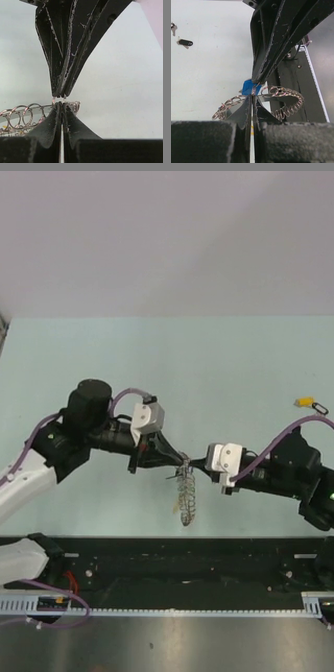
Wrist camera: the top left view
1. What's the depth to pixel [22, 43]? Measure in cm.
46
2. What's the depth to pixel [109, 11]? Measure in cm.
14
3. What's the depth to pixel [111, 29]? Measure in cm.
68
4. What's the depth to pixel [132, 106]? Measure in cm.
55
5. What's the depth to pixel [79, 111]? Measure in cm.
45
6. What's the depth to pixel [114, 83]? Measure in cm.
56
